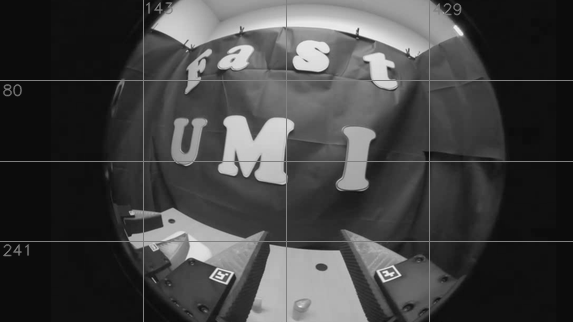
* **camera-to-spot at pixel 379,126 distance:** 0.670 m.
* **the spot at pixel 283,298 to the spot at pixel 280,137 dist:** 0.712 m.
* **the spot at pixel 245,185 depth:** 0.752 m.
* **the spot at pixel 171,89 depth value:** 0.912 m.
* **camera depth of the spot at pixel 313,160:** 0.687 m.
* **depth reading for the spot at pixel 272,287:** 0.467 m.
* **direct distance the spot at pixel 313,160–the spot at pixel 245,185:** 0.322 m.
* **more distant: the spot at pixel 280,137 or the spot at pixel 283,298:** The spot at pixel 280,137.
